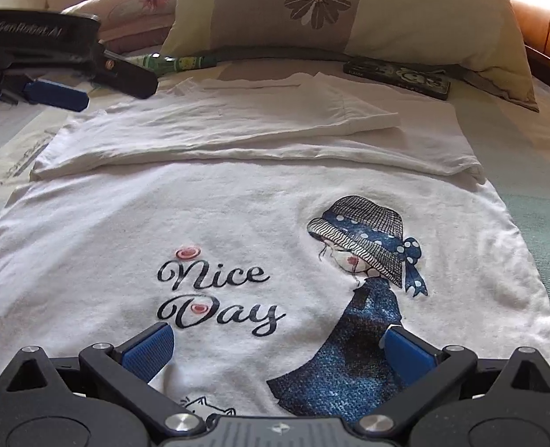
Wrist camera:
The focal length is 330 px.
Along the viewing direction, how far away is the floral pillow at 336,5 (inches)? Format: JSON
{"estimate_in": 17.2}
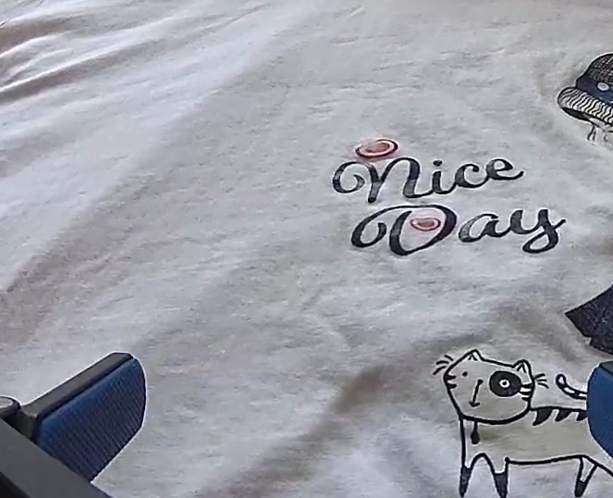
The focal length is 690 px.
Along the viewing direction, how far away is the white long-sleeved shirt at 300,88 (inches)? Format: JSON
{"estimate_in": 10.9}
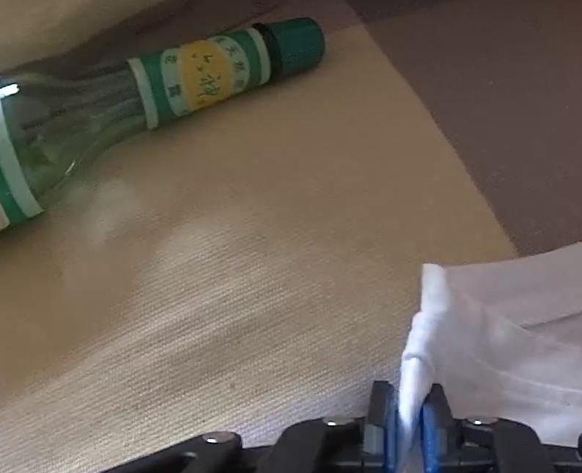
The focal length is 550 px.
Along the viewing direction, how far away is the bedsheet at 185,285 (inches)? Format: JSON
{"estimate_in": 6.7}
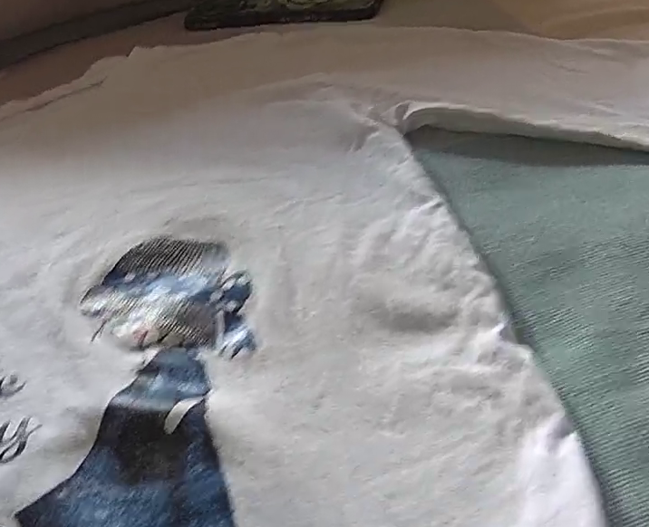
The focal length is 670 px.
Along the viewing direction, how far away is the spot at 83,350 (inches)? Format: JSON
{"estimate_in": 9.5}
